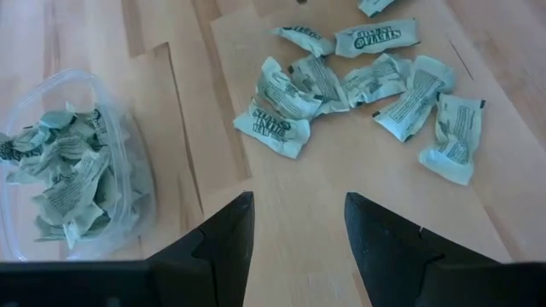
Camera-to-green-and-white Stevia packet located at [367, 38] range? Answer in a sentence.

The green-and-white Stevia packet located at [367, 38] appears at a camera distance of 20.2cm.

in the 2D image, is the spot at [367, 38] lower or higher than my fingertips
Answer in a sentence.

The spot at [367, 38] is higher in the 2D image.

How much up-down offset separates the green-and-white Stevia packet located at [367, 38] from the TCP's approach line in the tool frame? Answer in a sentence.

In the end effector's frame, the green-and-white Stevia packet located at [367, 38]'s up/down displacement from the approach line is 6.8cm up.

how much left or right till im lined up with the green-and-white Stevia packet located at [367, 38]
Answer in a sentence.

Measured left/right from the fingertips, the green-and-white Stevia packet located at [367, 38] sits 5.7cm right.

